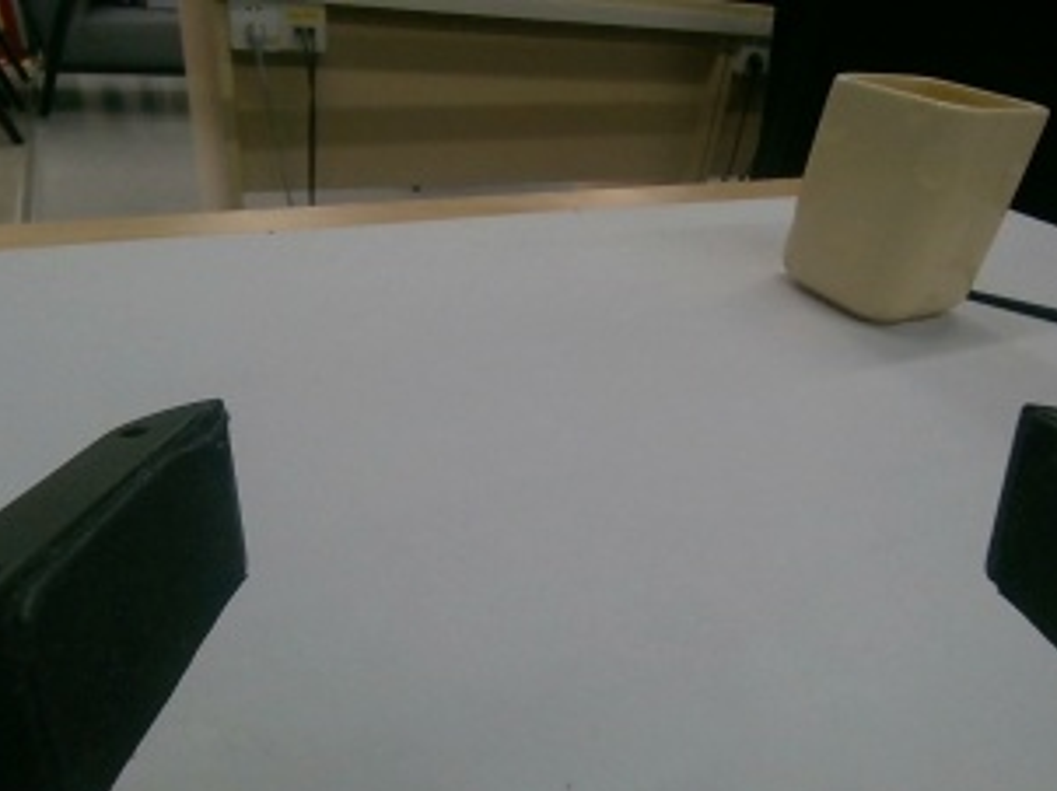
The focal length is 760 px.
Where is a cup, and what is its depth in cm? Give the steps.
Location: (925, 141)
Opposite edges: (809, 164), (999, 227)
Size in the image = √((999 − 809)² + (227 − 164)²) = 200 px
Physical size ≈ 9.9 cm
Depth = focal length × physical size / size in the image = 760 × 9.9 / 200 = 37.6 cm
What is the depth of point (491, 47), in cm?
156.1
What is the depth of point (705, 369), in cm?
33.6
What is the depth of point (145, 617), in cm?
7.3
